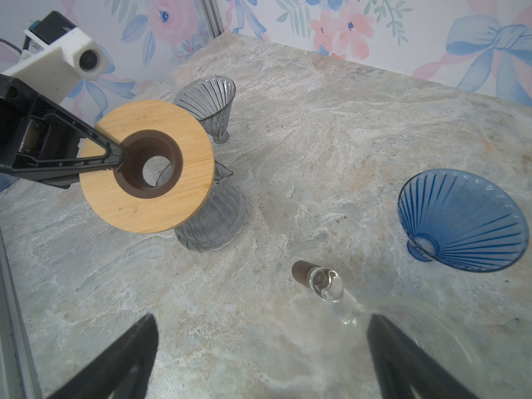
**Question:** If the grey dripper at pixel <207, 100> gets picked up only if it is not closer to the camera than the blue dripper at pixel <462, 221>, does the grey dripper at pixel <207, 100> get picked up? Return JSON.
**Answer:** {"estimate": "yes"}

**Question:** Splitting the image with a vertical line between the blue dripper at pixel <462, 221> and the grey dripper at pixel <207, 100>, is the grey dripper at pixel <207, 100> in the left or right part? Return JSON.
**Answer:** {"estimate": "left"}

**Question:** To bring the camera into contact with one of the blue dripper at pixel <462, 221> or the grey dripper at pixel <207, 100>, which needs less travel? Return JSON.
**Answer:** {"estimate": "the blue dripper"}

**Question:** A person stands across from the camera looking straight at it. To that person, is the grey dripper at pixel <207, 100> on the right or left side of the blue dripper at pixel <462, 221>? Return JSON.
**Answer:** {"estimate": "right"}

